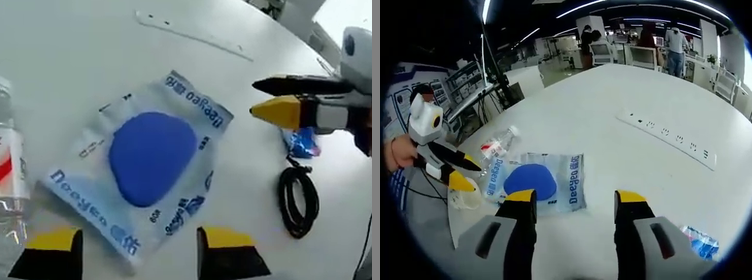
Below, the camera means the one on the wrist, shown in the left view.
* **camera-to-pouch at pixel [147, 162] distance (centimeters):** 19.8
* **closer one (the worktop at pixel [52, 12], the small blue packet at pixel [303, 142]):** worktop
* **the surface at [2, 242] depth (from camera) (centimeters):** 10.5
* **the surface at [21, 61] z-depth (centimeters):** 18.7
